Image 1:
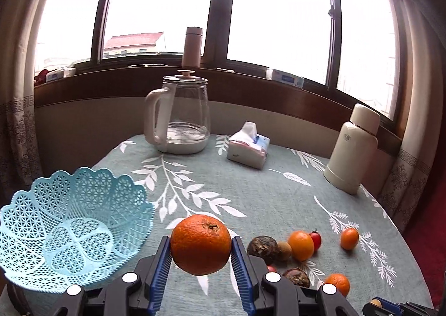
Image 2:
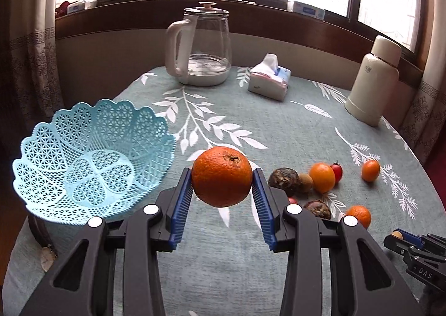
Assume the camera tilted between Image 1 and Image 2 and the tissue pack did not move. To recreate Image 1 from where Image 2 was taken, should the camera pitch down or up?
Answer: up
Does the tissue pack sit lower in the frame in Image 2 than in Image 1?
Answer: no
